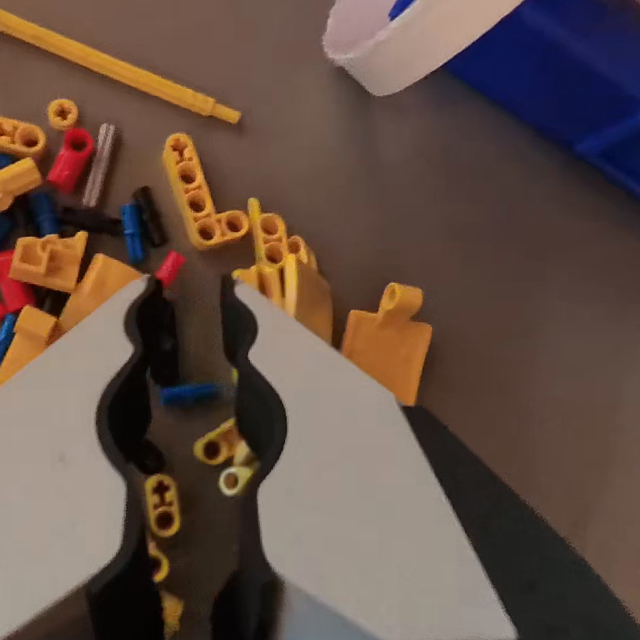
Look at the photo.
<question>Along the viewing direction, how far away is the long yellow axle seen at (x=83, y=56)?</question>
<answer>That's 16.3 centimetres.</answer>
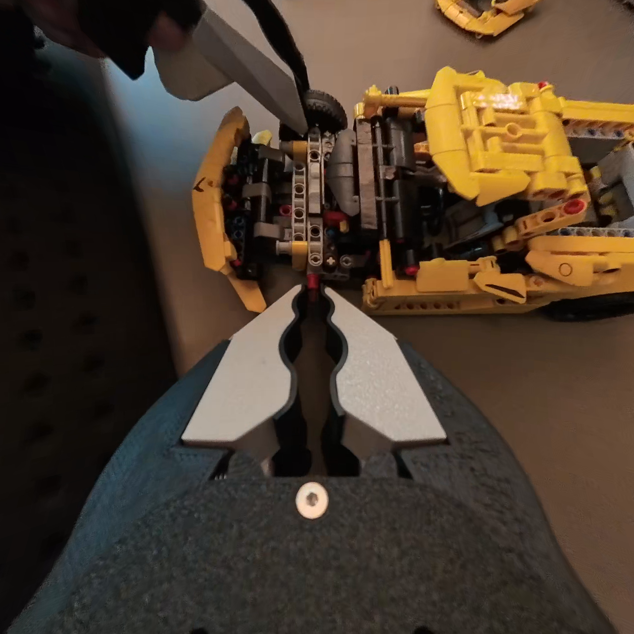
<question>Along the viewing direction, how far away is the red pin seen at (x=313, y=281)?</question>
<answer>That's 14.0 centimetres.</answer>
